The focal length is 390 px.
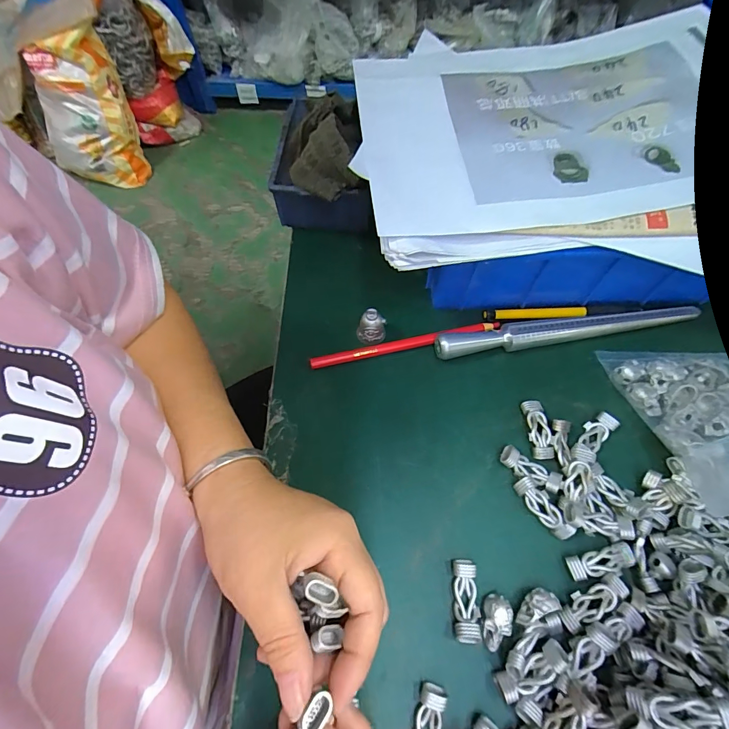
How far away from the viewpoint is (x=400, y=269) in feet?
0.909

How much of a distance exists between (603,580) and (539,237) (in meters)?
0.231

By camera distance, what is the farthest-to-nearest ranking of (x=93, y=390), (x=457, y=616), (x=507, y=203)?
(x=507, y=203)
(x=457, y=616)
(x=93, y=390)

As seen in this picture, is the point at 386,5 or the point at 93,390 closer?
the point at 93,390

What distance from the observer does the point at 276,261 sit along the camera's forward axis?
1.411 m

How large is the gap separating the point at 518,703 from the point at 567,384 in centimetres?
22.0

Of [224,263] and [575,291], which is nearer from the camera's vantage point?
[575,291]

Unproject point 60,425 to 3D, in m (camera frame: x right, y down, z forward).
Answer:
(-0.115, 0.023, 0.147)

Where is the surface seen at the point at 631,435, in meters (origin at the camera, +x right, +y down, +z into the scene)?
(0.210, 0.056, 0.306)

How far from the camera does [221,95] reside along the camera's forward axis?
2182mm

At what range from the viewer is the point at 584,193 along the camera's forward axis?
28.1 cm

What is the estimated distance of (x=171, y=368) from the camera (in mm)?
250

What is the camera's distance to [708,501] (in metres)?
0.269

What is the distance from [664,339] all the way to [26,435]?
0.438 meters

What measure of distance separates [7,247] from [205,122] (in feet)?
7.875

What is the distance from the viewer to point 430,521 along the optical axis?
0.923ft

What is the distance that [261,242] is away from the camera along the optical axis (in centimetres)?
147.6

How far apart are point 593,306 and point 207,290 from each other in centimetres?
128.1

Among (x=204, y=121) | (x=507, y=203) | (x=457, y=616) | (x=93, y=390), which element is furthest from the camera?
(x=204, y=121)

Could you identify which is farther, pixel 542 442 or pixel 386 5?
pixel 386 5

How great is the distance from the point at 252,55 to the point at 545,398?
7.985 feet

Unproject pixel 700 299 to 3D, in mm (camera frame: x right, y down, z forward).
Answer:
(303, -58, 350)

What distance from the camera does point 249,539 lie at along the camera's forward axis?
0.186 meters
